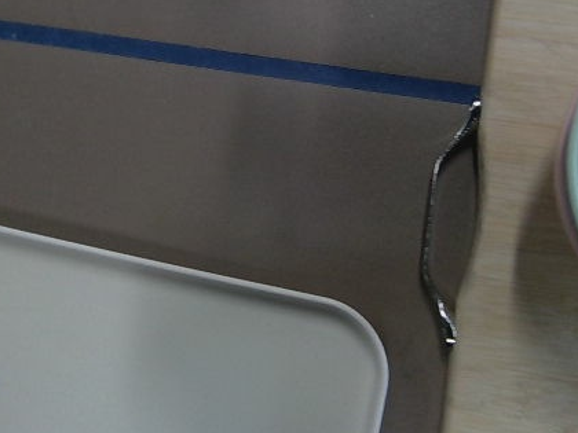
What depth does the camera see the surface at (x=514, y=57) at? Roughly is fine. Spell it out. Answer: Twenty-eight centimetres
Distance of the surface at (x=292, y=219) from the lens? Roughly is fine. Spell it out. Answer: Thirty-one centimetres
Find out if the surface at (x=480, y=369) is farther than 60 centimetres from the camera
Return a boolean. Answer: False
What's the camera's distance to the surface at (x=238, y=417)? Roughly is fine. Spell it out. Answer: Thirty-one centimetres
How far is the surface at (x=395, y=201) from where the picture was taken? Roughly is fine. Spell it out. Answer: Thirty centimetres
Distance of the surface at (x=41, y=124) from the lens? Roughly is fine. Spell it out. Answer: Thirty-three centimetres
